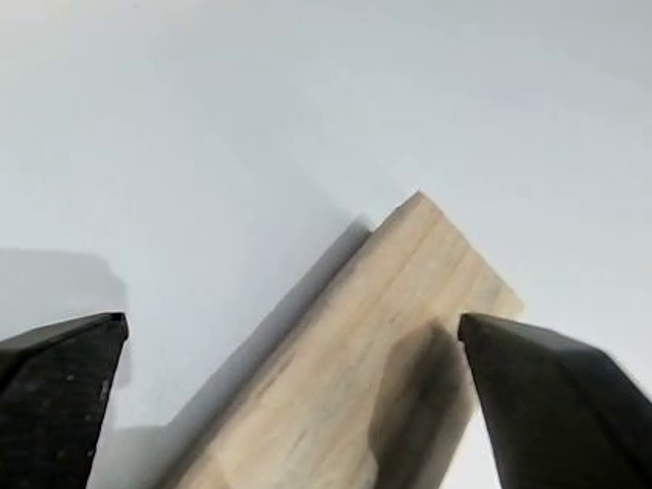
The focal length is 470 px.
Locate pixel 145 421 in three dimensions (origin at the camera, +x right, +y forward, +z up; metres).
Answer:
(-0.039, 0.096, -0.038)

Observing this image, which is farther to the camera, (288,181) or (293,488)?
(288,181)

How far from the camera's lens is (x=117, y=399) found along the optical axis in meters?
0.097

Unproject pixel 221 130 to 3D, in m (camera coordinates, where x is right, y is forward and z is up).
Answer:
(-0.030, 0.141, 0.033)

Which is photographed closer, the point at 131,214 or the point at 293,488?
the point at 293,488

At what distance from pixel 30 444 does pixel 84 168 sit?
0.076m

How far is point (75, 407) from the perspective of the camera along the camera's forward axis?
75 millimetres

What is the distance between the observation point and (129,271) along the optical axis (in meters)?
0.112

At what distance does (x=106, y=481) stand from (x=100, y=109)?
3.73 inches

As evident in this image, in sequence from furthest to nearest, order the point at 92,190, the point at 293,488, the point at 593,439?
the point at 92,190, the point at 293,488, the point at 593,439

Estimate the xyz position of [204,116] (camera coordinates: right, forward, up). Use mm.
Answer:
(-35, 141, 37)

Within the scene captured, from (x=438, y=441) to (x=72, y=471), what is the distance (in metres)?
0.071

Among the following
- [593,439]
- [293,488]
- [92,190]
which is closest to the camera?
[593,439]

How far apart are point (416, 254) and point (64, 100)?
10.0 cm

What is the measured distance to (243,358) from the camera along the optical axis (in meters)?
0.111

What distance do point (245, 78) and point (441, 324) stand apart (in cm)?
9.8

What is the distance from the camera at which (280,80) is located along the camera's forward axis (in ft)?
0.522

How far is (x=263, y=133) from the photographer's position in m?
0.146

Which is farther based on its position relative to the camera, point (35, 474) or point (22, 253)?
point (22, 253)

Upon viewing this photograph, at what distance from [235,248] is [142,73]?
6.0cm

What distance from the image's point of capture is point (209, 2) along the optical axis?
0.166 m

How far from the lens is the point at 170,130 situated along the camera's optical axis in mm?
135

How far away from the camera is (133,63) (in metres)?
0.142
